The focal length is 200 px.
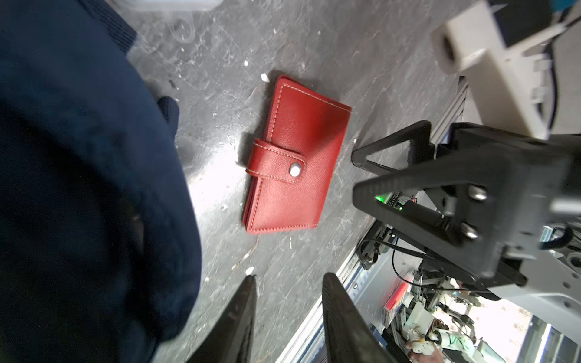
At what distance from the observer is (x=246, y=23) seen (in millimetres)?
111

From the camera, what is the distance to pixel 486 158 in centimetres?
8.9

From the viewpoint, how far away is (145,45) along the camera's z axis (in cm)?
8.7

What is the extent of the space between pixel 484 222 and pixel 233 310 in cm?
11.6

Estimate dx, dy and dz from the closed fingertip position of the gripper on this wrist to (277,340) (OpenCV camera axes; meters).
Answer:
(-0.014, 0.136, 0.148)

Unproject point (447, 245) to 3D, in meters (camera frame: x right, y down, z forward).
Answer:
(0.083, 0.036, 0.107)

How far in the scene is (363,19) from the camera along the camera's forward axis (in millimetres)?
168

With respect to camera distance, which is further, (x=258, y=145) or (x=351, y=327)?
(x=258, y=145)

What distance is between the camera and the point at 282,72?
13.5 centimetres

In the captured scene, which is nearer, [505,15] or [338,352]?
[338,352]

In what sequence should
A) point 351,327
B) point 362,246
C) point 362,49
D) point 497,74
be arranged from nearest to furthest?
point 351,327 → point 497,74 → point 362,49 → point 362,246

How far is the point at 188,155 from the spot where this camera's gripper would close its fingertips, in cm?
8.4

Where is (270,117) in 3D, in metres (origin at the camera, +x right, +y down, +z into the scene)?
(-0.013, -0.034, 0.132)

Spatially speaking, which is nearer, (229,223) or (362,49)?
(229,223)

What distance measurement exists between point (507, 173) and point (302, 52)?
12.6 cm

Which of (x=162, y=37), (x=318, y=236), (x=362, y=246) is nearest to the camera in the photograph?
(x=162, y=37)

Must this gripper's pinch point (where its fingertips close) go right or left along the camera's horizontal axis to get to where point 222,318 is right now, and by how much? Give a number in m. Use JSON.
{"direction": "left", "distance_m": 0.023}

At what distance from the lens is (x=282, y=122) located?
13.7cm

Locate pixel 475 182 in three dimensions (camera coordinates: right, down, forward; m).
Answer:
(0.086, 0.004, 0.094)

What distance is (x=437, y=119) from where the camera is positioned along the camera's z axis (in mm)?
372

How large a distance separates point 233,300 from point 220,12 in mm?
124

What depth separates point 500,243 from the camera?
0.092m

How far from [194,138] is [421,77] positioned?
304 mm

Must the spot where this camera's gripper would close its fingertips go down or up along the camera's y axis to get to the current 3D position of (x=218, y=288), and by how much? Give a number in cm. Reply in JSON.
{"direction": "down", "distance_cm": 3.2}

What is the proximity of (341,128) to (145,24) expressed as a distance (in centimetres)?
13.6

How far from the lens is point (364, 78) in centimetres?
19.4
